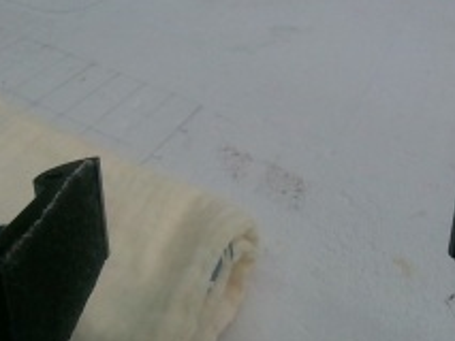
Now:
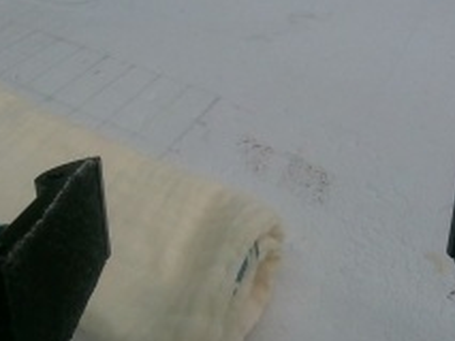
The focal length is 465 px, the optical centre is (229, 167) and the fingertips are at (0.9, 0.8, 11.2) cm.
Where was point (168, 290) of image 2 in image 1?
[146, 289]
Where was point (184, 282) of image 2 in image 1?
[161, 281]
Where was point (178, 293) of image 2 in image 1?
[155, 291]
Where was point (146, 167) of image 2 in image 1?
[128, 172]
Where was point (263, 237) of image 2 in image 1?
[238, 239]
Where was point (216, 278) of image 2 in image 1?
[192, 277]
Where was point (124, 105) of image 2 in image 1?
[109, 112]
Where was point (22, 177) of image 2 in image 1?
[5, 181]
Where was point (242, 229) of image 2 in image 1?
[218, 231]
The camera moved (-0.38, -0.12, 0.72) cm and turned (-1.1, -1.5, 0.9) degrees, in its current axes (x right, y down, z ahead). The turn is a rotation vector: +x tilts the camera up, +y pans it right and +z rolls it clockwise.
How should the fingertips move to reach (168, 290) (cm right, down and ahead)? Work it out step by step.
Match in image 1: (146, 289)
Lens distortion: small
Without the rotation = (146, 289) rotated by (1.1, 1.5, -0.9) degrees = (161, 280)
Shift in y = 280 - 290 = -10 px
Pixels from centre = 280 - 167 = 113 px
Depth = (focal length * move down - pixels from centre * move ahead) / shift = (465 * (-0.12) - 113 * 0.72) / (-10) = (-55.8 - 81.36) / (-10) = -137.16 / (-10) = 13.7 cm
Right of the camera = (x - centre x) * depth / focal length = (168 - 229) * 13.7 / 465 = -1.8 cm
Down from the camera = (y - centre y) * depth / focal length = (290 - 167) * 13.7 / 465 = 3.6 cm
From the fingertips = (right, down, depth) - fingertips = (-1.8, 3.6, 13.7) - (0.9, 0.8, 11.2) = (-2.7, 2.8, 2.5) cm
Between the fingers? no
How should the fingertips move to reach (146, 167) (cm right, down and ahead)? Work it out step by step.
Match in image 1: (128, 172)
Lens distortion: small
Without the rotation = (128, 172) rotated by (1.1, 1.5, -0.9) degrees = (141, 165)
Shift in x = 141 - 146 = -5 px, too small to triangulate
Depth by eye ~ 19.0 cm
Right of the camera = (x - centre x) * depth / focal length = (146 - 229) * 19.0 / 465 = -3.4 cm
Down from the camera = (y - centre y) * depth / focal length = (167 - 167) * 19.0 / 465 = 0.0 cm
From the fingertips = (right, down, depth) - fingertips = (-3.4, 0.0, 19.0) - (0.9, 0.8, 11.2) = (-4.3, -0.8, 7.8) cm
Between the fingers? no
